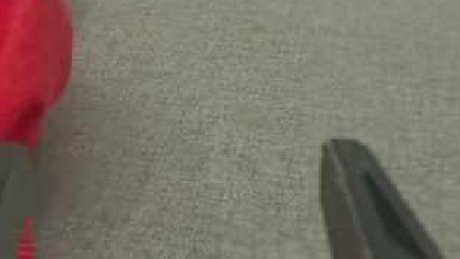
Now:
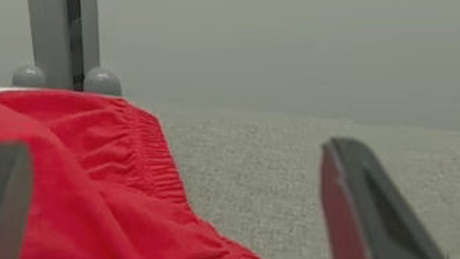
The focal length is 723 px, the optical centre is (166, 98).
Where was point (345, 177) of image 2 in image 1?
on the gripper
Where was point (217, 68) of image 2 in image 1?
out of view
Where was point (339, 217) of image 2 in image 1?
on the gripper
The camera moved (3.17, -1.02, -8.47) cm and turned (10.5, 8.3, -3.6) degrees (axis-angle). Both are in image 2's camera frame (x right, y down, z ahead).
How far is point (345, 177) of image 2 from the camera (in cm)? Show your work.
In image 1: it moves with the camera, so can't triangulate
Depth by eye ≈ 9.5 cm
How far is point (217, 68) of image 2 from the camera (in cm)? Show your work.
In image 1: out of view, so can't triangulate
Depth by eye ≈ 70.4 cm
